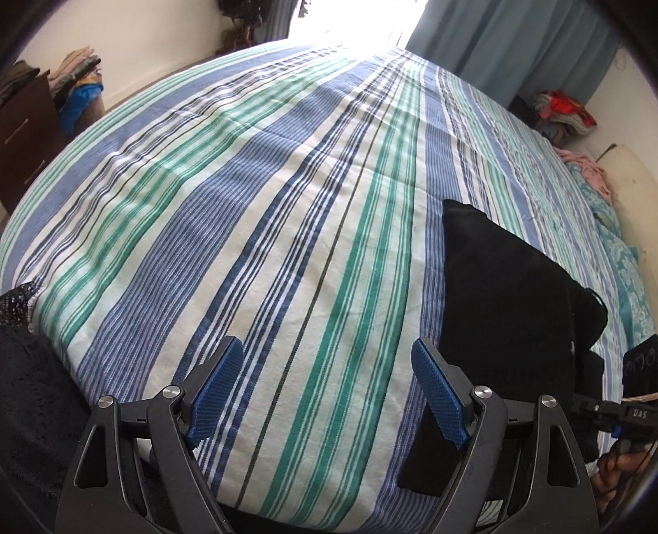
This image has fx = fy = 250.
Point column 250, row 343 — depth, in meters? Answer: It's 0.140 m away.
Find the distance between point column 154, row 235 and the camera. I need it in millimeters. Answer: The camera is 159 mm from point column 154, row 235.
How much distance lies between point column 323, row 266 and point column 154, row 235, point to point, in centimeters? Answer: Roughly 13.2 cm in a straight line.
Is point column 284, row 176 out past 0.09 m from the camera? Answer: yes
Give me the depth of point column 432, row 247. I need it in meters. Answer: It's roughly 0.218 m from the lens.
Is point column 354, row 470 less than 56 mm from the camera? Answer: no
